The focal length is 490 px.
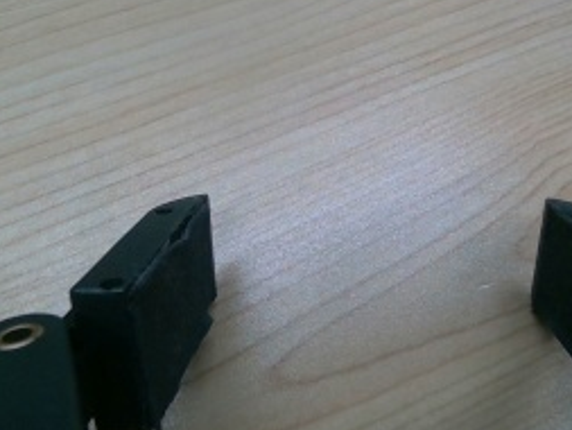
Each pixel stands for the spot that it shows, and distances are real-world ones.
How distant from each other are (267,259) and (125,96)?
0.063 metres

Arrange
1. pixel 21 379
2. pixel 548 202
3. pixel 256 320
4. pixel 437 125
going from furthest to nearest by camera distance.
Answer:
pixel 437 125
pixel 256 320
pixel 548 202
pixel 21 379

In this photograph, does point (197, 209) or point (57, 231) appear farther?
point (57, 231)

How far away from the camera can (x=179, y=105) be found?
0.134 m

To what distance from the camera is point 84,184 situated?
0.405 feet

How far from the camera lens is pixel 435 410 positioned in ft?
0.307

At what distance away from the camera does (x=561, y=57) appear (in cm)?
13.3

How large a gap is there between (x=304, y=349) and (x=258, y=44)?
3.48 inches

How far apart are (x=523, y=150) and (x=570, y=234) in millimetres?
49

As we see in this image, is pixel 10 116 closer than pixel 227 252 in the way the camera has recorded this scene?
No

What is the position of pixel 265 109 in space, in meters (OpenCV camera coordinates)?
(-0.005, -0.028, 0.131)

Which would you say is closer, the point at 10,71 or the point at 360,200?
the point at 360,200

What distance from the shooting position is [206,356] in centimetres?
10.2

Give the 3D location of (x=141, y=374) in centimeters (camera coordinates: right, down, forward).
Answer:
(-1.9, 2.1, 6.7)

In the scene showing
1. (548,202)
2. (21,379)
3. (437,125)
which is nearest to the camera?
(21,379)

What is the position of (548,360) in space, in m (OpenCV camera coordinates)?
(0.053, 0.030, 0.096)

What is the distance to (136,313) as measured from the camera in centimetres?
6.5

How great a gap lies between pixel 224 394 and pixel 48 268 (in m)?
0.049

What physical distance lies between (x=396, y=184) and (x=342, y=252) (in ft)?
0.074

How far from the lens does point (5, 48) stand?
0.148m

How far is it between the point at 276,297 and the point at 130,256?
0.137 ft

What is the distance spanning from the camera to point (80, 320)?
6.5 centimetres

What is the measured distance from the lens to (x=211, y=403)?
9.8 cm
